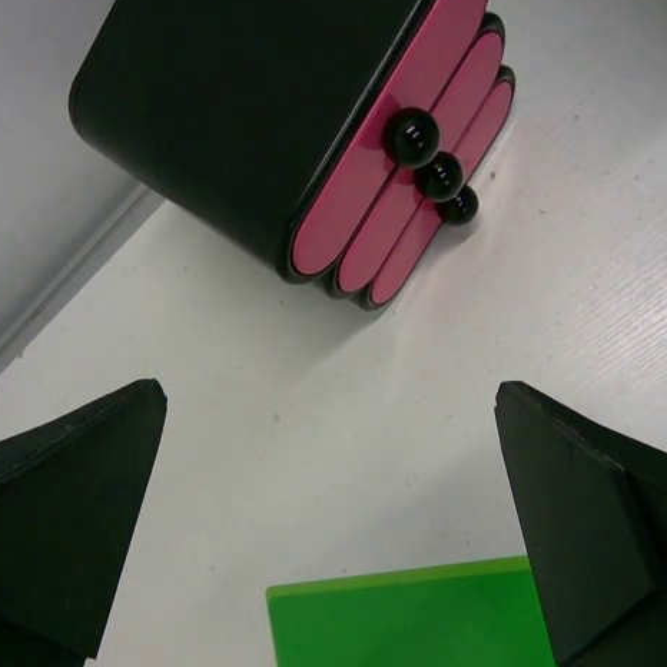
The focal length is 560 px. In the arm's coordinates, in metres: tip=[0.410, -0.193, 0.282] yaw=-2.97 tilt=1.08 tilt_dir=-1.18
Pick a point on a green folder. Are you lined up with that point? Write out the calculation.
Green folder: at (418, 626)
Where the gripper would land if it went straight down: (493, 407)
Offset right in the image ≈ -0.060 m
Offset up in the image ≈ -0.157 m
Image right, in the arm's axes = (cos(yaw), sin(yaw)) = (cos(-2.97), sin(-2.97)) = (-0.985, -0.171)
Image up, in the arm's axes = (-sin(yaw), cos(yaw)) = (0.171, -0.985)
Move = offset right · image right + offset up · image up = -0.060 · (-0.985, -0.171) + (-0.157) · (0.171, -0.985) = (0.032, 0.165) m
Goal = tip + move = (0.410, -0.193) + (0.032, 0.165) = (0.442, -0.028) m
Length of the move = √(0.032² + 0.165²) = 0.168 m
Lined up (within 0.02 m)? 0.168 ≥ 0.02, so no
